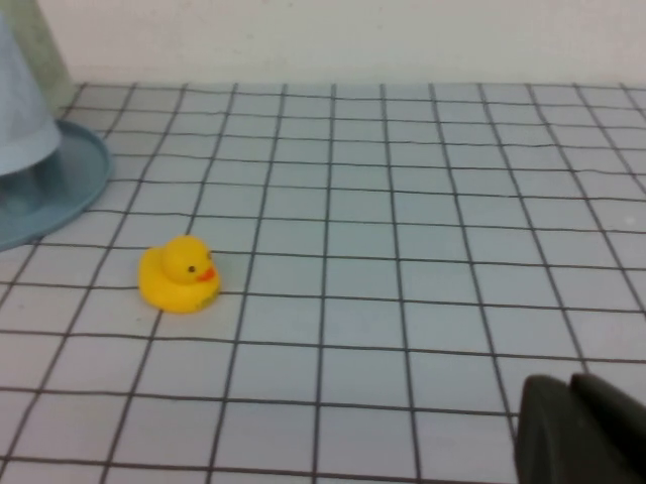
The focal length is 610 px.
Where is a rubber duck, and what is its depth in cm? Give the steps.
Pixel: (178, 272)
Edge pixels: (140, 291), (213, 264)
Apparent size = √((213 - 140)² + (291 - 264)²) = 78 px
True size ≈ 4.3 cm
Depth = focal length × true size / apparent size = 610 × 4.3 / 78 = 33.6 cm
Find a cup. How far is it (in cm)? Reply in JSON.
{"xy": [30, 135], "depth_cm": 33.6}
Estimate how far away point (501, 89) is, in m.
0.556
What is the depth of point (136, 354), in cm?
31.7
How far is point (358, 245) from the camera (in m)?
0.388
